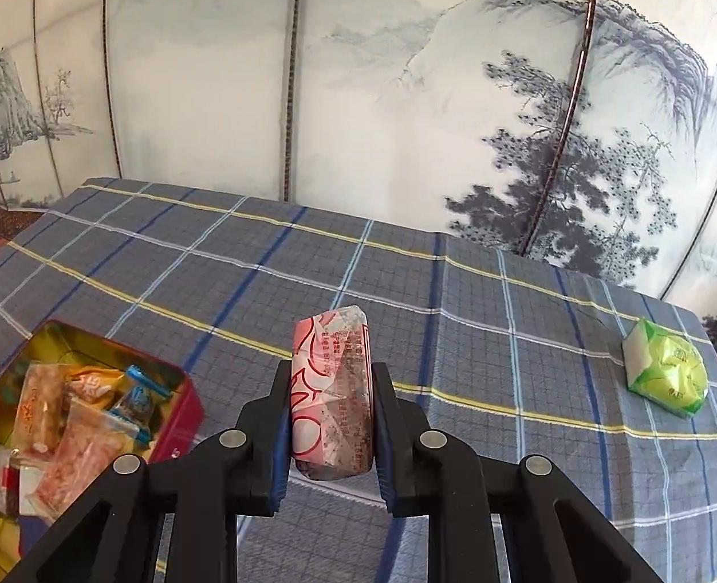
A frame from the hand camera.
What's the camera depth reading for pixel (x=54, y=382)? ~196 mm
What's the distance to pixel (x=49, y=194) from the camera position? ~942 mm
So how far away from us is pixel (x=139, y=233) in this picture? ~441 mm
the depth at pixel (x=258, y=181)? ~699 mm
depth of pixel (x=460, y=71) ~484 mm
What's the distance to pixel (x=374, y=233) from the camera position? ~509 mm
